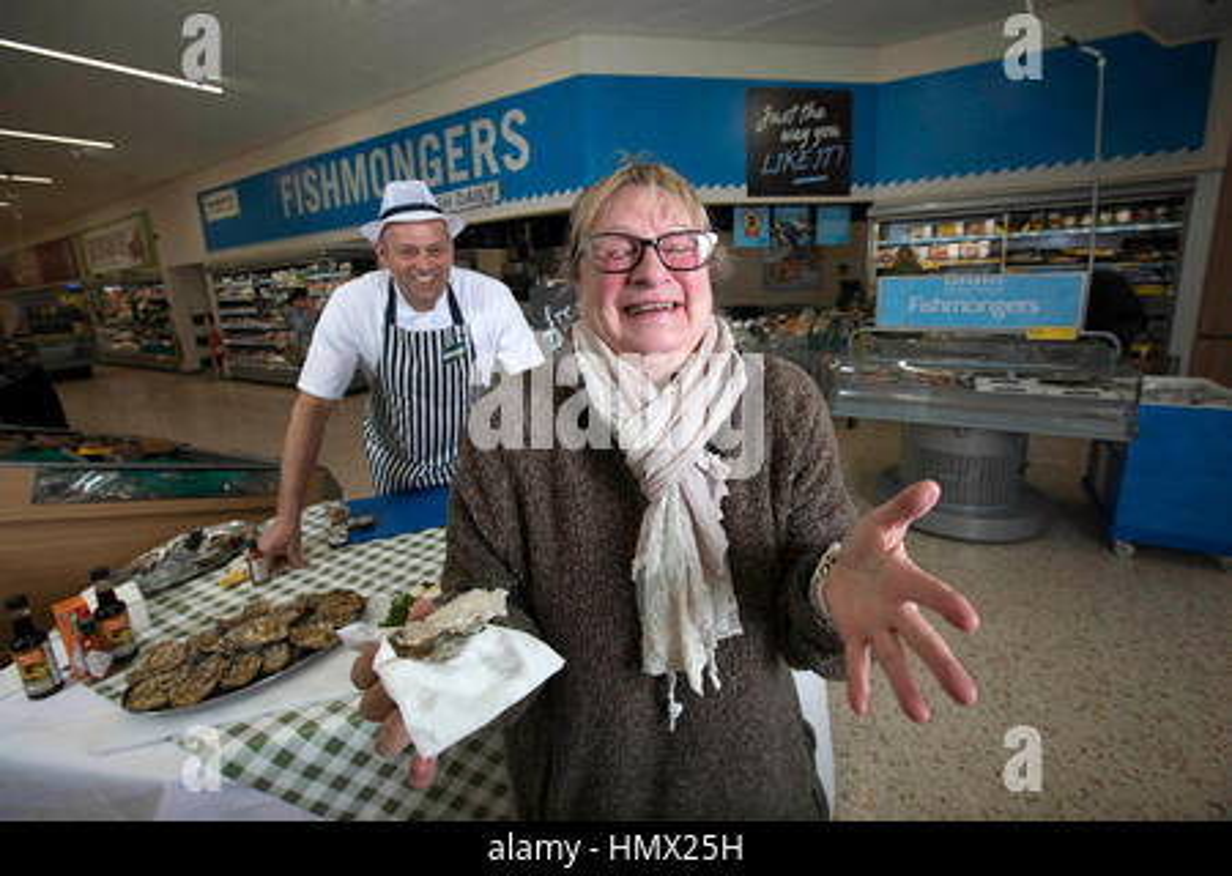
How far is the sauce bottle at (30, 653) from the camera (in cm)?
120.8
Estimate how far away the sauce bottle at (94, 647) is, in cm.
130.5
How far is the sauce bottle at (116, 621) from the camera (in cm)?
135.7
